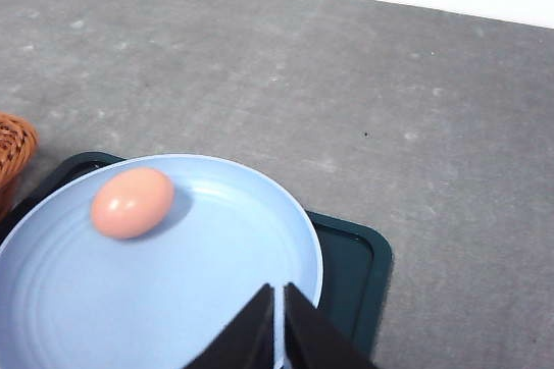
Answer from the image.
For the egg, the width is 6 centimeters.
Measured from the camera, the egg is 30 centimeters away.
